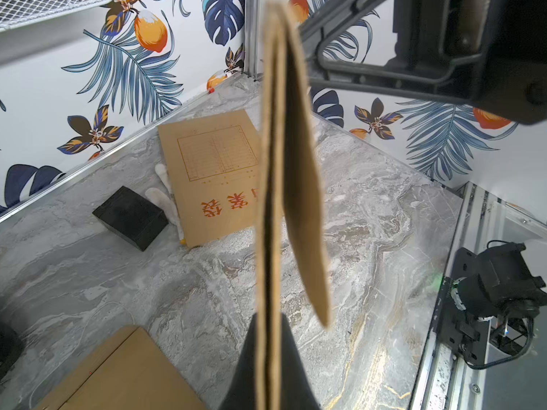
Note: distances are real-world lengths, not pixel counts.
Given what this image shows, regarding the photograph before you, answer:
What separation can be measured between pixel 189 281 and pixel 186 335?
7.7 cm

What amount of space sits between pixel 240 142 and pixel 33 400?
1.730 ft

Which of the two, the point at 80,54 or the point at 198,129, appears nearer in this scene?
the point at 80,54

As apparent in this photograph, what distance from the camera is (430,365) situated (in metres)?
0.410

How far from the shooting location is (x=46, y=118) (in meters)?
0.431

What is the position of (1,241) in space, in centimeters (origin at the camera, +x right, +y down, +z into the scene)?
(-47.1, 5.9, 42.2)

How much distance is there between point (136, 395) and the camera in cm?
34.5

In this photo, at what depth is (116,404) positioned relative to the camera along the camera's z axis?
337 millimetres

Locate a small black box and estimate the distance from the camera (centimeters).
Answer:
[130, 217], 43.0 centimeters

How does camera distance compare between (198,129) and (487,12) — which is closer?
(487,12)

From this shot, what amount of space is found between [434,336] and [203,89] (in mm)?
766

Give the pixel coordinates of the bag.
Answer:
[269,173]

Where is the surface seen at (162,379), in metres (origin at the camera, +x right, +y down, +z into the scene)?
(-0.158, 0.230, 0.358)

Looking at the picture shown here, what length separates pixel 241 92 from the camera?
0.724m

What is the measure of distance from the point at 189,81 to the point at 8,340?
1.914 feet

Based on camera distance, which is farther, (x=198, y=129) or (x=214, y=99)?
(x=214, y=99)

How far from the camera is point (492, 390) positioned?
1.316 feet

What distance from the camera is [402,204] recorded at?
0.576 m

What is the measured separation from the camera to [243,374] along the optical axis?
0.068 meters
